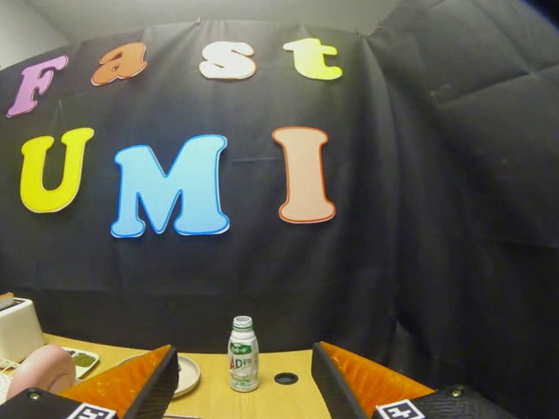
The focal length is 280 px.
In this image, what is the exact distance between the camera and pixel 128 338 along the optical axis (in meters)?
0.630

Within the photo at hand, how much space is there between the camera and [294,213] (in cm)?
72.4

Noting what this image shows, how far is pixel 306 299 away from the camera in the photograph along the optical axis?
2.330 feet

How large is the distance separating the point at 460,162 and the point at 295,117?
0.482 m

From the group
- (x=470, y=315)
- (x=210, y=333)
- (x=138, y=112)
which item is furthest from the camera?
(x=138, y=112)

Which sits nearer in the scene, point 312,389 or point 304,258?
point 312,389

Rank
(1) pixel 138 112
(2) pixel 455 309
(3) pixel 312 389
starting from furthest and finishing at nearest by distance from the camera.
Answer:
(1) pixel 138 112 > (2) pixel 455 309 > (3) pixel 312 389

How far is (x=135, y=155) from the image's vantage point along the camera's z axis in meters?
0.708

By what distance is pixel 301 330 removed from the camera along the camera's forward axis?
27.55 inches

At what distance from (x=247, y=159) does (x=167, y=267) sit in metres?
0.395

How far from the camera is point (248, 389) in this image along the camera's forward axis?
44.1 cm

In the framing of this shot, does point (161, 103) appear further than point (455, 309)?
Yes

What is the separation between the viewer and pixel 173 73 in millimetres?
763

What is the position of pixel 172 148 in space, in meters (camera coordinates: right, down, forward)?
(-0.295, -0.204, 0.719)

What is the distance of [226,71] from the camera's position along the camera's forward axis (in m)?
0.784

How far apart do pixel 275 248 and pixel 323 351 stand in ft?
1.923

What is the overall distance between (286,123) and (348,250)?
1.466 ft

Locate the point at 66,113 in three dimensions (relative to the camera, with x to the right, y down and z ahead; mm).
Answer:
(-718, -423, 698)

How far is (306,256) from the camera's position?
72.2 centimetres

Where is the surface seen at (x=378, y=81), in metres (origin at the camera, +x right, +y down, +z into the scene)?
(0.353, -0.518, 0.821)

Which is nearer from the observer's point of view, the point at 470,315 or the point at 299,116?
the point at 470,315

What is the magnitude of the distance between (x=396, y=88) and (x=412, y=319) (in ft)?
2.728

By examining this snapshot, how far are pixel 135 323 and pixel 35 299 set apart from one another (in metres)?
0.394
